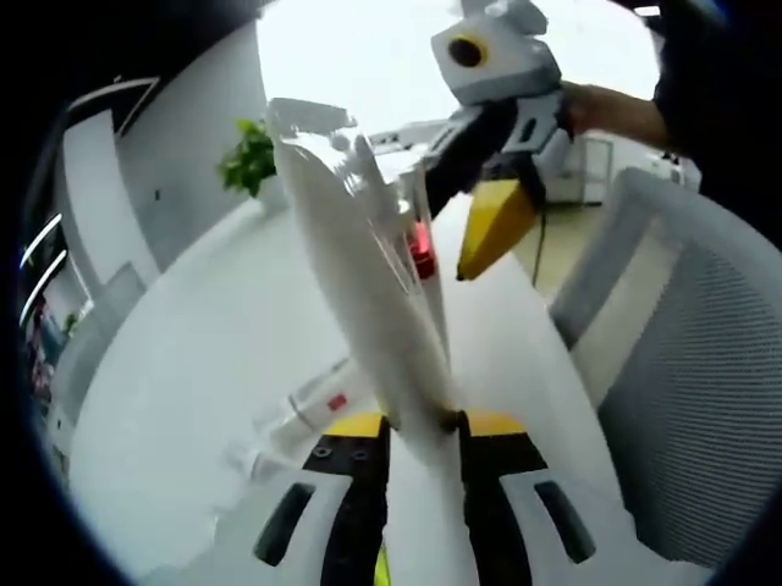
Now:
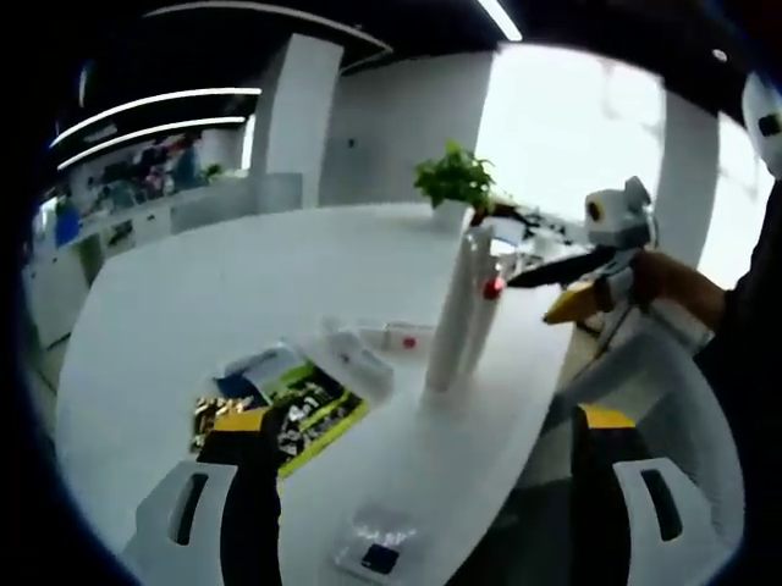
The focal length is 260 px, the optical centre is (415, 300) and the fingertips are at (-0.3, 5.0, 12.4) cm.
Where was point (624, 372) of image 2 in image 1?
[627, 244]
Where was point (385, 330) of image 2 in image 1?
[295, 414]
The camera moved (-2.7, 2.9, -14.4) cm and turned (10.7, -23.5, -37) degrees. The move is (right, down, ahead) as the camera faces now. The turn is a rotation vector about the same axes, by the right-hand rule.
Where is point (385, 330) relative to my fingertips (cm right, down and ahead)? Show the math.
In image 1: (295, 414)
Lens distortion: large, but it mostly cancels out here
Without the rotation = (295, 414) rotated by (-10.7, 23.5, 37) degrees = (345, 393)
Disparity in y = 393 - 330 = 63 px
Pixels from centre = 393 - 300 = 93 px
Depth = (focal length * move down - pixels from centre * move ahead) / disparity = (260 * 2.9 - 93 * (-14.4)) / 63 = (754 - (-1339.2)) / 63 = 2093.2 / 63 = 33.2 cm
Right of the camera = (x - centre x) * depth / focal length = (385 - 415) * 33.2 / 260 = -3.8 cm
Down from the camera = (y - centre y) * depth / focal length = (330 - 300) * 33.2 / 260 = 3.8 cm
From the fingertips = (right, down, depth) - fingertips = (-3.8, 3.8, 33.2) - (-0.3, 5.0, 12.4) = (-3.5, -1.2, 20.8) cm
If I closed now, would that point be between the fingertips? no
